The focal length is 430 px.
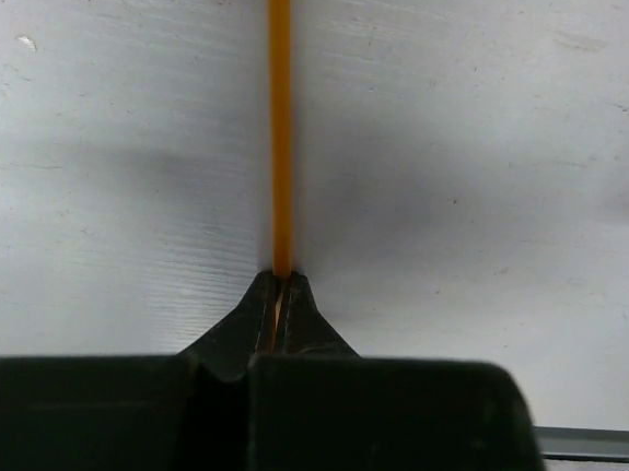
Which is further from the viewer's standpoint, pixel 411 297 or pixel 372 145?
pixel 411 297

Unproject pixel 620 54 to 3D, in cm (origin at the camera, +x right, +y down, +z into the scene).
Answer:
(6.9, -4.1, 9.8)

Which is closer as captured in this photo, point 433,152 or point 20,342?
point 433,152

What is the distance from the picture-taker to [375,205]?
0.419 ft

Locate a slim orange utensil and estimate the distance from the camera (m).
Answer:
[277,122], 0.106 m

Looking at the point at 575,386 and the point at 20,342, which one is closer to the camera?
the point at 20,342

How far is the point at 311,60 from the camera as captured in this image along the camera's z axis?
0.314ft

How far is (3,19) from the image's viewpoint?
0.281 feet

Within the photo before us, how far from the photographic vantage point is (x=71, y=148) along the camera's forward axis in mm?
108

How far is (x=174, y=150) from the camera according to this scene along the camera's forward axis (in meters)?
0.110

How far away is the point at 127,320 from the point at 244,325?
0.299 feet

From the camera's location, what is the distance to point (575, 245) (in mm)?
145

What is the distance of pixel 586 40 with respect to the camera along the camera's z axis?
96mm

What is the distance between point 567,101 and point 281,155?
72mm

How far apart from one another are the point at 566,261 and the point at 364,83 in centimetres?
10.1

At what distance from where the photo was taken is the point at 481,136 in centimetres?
11.2

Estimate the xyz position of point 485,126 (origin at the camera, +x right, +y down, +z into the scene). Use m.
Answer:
(0.043, -0.028, 0.110)

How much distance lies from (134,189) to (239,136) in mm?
36
